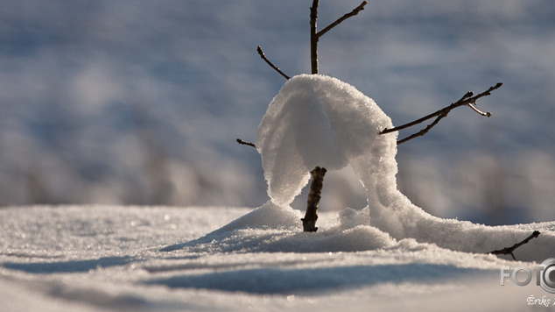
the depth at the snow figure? Approx. 52.1 centimeters
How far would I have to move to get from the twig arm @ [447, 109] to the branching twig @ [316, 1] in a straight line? Approx. 11.1 centimeters
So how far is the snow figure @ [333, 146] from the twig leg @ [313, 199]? Approx. 6.3 centimeters
